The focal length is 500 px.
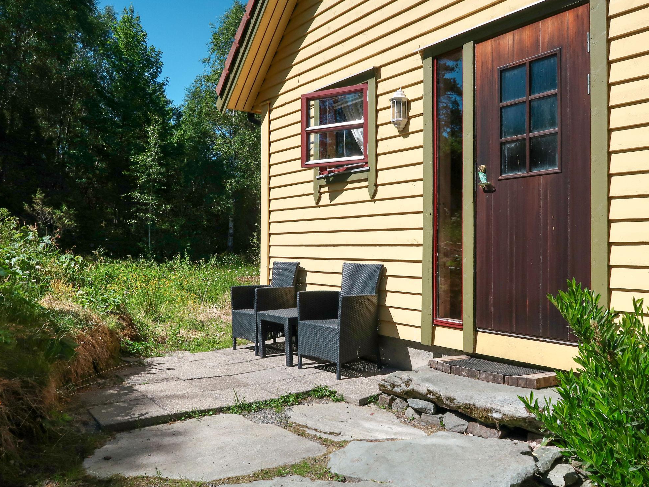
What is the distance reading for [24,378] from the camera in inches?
119

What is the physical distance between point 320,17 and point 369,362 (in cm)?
387

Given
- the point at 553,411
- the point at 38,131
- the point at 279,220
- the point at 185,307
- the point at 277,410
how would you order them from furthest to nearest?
1. the point at 38,131
2. the point at 185,307
3. the point at 279,220
4. the point at 277,410
5. the point at 553,411

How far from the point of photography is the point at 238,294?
18.7 ft

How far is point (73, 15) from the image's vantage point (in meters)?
20.3

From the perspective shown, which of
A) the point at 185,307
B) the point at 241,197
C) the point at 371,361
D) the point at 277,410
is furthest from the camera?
the point at 241,197

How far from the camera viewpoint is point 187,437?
2.99 m

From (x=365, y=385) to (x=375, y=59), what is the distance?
3140 millimetres

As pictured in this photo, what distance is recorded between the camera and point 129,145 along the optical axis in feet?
72.3

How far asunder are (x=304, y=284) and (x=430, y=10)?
321 centimetres

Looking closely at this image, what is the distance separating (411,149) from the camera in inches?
180

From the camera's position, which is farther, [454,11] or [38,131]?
[38,131]

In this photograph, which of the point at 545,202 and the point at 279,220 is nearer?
the point at 545,202

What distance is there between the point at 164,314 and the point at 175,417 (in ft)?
14.1

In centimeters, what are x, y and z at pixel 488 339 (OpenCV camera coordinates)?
(125, 73, 382)

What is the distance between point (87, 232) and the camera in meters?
19.7

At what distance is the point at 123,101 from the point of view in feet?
73.4

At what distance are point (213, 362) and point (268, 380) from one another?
0.99 m

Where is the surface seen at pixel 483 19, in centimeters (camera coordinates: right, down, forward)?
(124, -175, 393)

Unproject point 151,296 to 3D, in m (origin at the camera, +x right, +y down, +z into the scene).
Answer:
(-2.71, 0.83, 7.91)

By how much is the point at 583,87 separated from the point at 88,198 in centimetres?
2163

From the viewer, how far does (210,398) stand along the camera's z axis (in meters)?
3.72

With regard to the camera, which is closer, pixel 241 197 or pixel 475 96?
pixel 475 96
